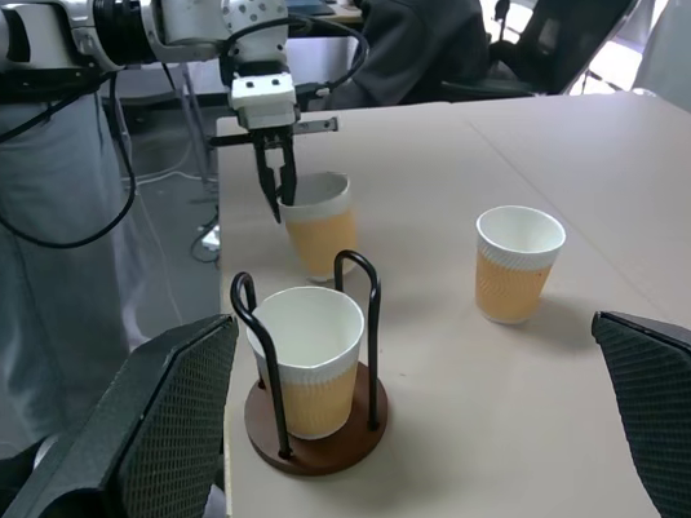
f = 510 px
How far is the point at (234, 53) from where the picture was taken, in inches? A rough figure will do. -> 17 inches
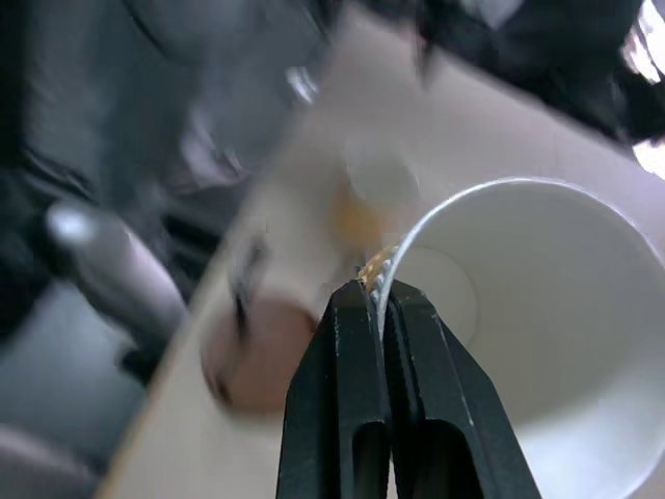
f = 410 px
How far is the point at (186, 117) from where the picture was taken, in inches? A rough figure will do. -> 32 inches
